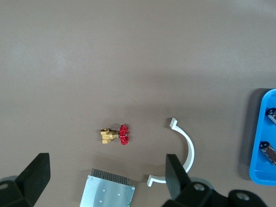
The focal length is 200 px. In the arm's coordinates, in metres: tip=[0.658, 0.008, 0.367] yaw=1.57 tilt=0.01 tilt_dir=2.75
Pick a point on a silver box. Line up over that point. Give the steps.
Silver box: at (107, 190)
Where the gripper would land: (115, 103)
Gap right in the image ~ -0.028 m
Gap up in the image ~ -0.232 m
Image right, in the arm's axes = (cos(yaw), sin(yaw)) = (cos(1.57), sin(1.57)) = (0.001, 1.000)
Image up, in the arm's axes = (-sin(yaw), cos(yaw)) = (-1.000, 0.001)
Move = gap right * image right + gap up * image up = -0.028 * (0.001, 1.000) + (-0.232) * (-1.000, 0.001) = (0.232, -0.028) m
Target = tip + move = (0.658, 0.008) + (0.232, -0.028) = (0.890, -0.020) m
Length of the move = sqrt(0.232**2 + (-0.028)**2) = 0.234 m
Lined up already (within 0.02 m)? 0.234 >= 0.02, so no
